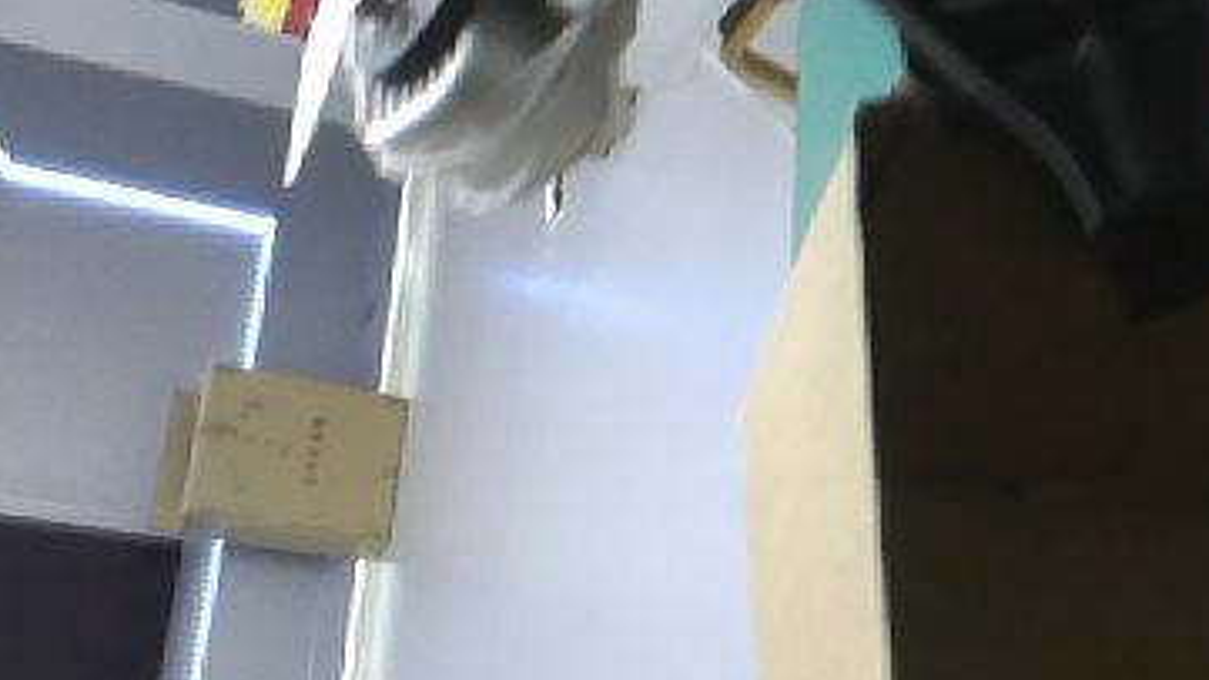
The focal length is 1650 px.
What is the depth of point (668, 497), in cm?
333.2
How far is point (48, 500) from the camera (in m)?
5.336
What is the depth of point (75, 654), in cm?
521.2
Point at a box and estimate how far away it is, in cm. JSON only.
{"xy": [279, 460], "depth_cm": 565.9}
